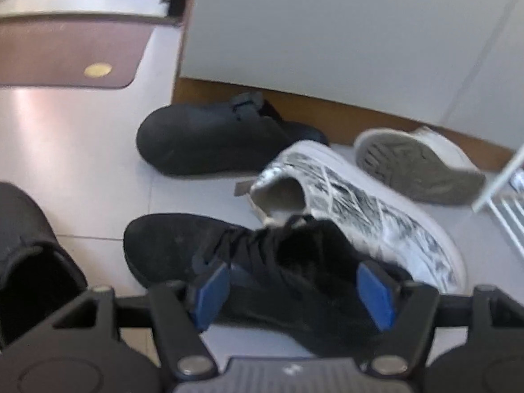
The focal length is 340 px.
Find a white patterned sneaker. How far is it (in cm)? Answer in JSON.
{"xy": [308, 179], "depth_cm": 37.3}
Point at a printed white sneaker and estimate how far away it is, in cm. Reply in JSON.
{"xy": [420, 163], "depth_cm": 52.7}
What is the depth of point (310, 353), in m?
0.313
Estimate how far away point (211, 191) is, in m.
0.434
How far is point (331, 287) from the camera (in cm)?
28.1
